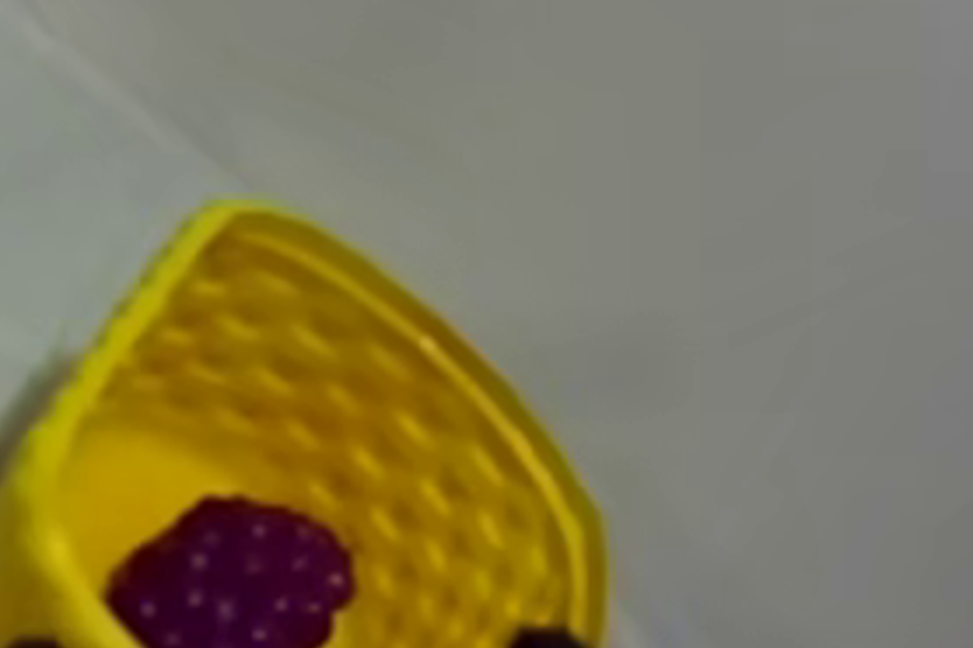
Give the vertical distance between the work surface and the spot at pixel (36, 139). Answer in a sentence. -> Measured up from the work surface, the spot at pixel (36, 139) is at 0.0 centimetres.
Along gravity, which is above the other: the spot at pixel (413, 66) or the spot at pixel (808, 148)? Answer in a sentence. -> The one that's higher is the spot at pixel (808, 148).
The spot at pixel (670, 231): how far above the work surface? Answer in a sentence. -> The spot at pixel (670, 231) is 11.4 centimetres above the work surface.
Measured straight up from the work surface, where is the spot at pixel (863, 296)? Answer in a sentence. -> The spot at pixel (863, 296) is 15.8 centimetres above the work surface.
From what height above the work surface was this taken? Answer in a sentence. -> The camera is 31.3 centimetres above the work surface.
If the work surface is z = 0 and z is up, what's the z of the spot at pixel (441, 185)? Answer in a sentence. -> Relative to the work surface, the height of the spot at pixel (441, 185) is 5.5 centimetres.
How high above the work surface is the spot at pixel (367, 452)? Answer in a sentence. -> Measured up from the work surface, the spot at pixel (367, 452) is at 4.7 centimetres.
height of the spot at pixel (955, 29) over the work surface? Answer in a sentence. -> The spot at pixel (955, 29) is 28.2 centimetres above the work surface.
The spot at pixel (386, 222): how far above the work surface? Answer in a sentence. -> Relative to the work surface, the height of the spot at pixel (386, 222) is 2.3 centimetres.
